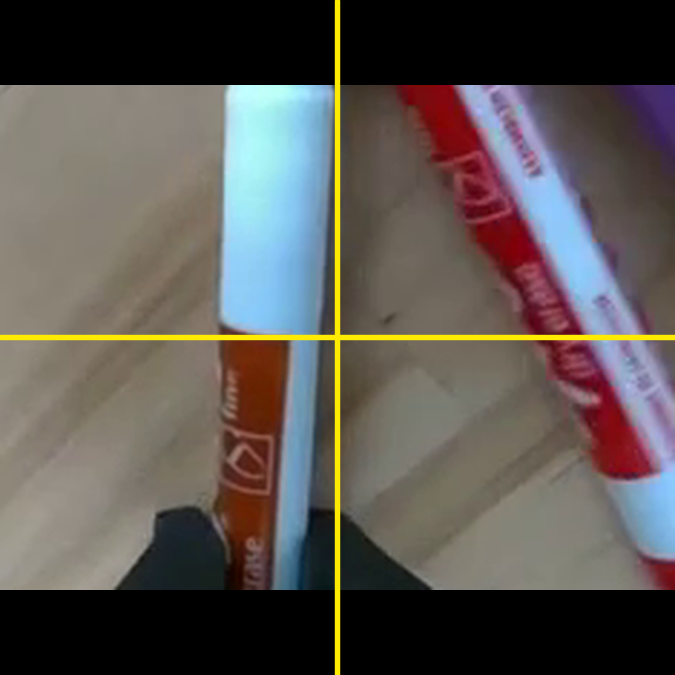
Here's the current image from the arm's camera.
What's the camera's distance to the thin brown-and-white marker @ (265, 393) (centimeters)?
approx. 8.6 centimetres
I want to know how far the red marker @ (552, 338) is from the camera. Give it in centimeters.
approx. 8.6 centimetres
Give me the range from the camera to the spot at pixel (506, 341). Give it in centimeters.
approx. 8.9 centimetres
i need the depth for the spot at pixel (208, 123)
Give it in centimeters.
approx. 8.0 centimetres
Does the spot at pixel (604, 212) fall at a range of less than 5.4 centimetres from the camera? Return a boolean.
false
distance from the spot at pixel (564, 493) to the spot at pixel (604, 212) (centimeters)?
approx. 2.7 centimetres
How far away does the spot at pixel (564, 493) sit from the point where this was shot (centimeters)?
approx. 9.5 centimetres
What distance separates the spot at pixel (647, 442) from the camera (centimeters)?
approx. 8.9 centimetres
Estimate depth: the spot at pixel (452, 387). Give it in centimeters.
approx. 9.0 centimetres
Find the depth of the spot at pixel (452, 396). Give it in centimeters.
approx. 9.0 centimetres
